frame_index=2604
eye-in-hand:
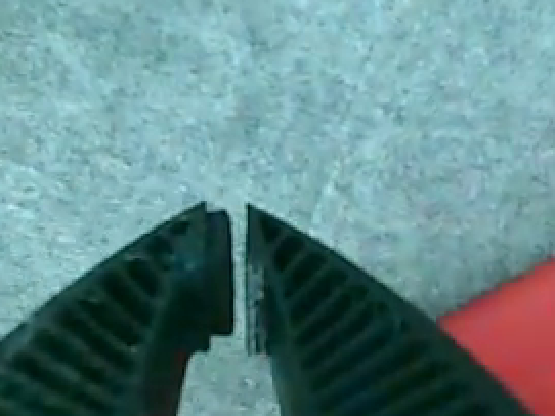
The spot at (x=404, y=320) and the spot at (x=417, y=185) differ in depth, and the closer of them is the spot at (x=404, y=320).
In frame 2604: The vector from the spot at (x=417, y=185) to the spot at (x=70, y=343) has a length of 7 inches.
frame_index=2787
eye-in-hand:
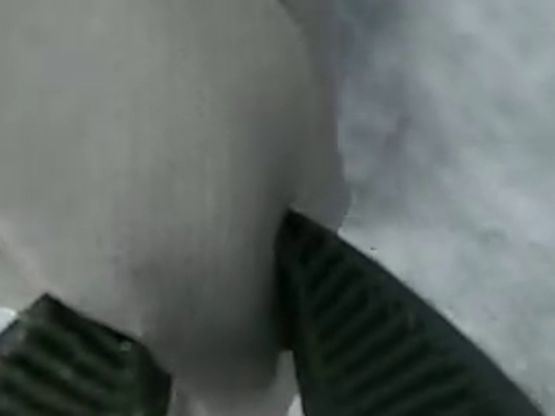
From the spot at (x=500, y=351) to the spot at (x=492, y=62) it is 3 inches.
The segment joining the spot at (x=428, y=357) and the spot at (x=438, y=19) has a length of 3 inches.
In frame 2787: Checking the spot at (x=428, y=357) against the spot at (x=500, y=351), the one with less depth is the spot at (x=428, y=357).
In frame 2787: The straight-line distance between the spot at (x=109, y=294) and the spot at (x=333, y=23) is 3 inches.
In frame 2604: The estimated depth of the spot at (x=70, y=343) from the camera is 4 inches.
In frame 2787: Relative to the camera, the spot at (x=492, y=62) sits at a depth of 7 inches.
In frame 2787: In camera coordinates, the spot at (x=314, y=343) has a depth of 4 inches.
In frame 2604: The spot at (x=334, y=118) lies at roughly 10 inches from the camera.
